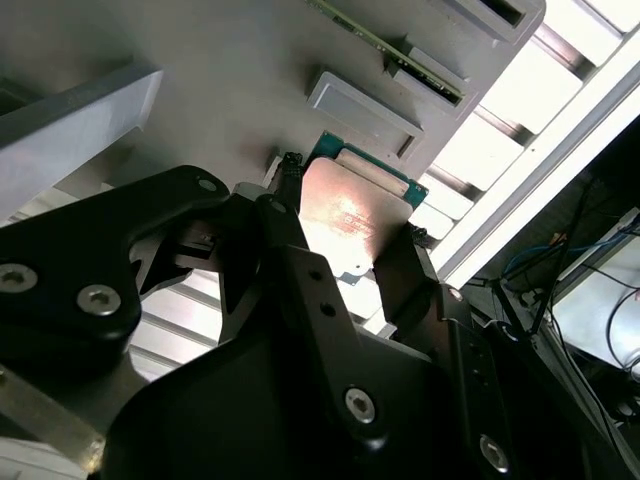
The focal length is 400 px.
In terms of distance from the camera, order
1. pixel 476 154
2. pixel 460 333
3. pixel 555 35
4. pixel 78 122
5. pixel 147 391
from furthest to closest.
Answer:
1. pixel 476 154
2. pixel 555 35
3. pixel 78 122
4. pixel 460 333
5. pixel 147 391

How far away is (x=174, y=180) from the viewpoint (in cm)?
10.3

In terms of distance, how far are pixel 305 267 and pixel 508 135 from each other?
0.572ft

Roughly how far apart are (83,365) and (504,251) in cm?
136.7

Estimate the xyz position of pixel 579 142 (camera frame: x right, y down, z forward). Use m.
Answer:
(0.141, -0.052, 0.212)

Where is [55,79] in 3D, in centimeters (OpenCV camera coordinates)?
(-13.2, -7.9, 19.6)

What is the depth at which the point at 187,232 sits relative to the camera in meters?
0.103

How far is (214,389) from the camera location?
0.206ft

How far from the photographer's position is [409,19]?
176 millimetres

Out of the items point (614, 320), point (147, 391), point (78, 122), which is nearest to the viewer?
point (147, 391)

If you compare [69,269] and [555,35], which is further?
[555,35]

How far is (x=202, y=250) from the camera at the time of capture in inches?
4.30

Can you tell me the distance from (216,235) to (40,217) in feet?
0.135

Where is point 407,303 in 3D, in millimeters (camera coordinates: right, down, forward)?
(29, 21, 130)

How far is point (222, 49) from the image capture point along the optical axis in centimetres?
18.6

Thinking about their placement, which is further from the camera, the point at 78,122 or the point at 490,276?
the point at 490,276

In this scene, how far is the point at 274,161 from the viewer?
0.672 ft

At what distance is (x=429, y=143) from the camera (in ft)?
0.679

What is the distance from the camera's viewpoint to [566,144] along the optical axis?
21.3 cm

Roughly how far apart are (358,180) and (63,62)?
0.161m

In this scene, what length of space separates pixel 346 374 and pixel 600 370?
1.853 m

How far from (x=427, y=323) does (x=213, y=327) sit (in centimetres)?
22.1
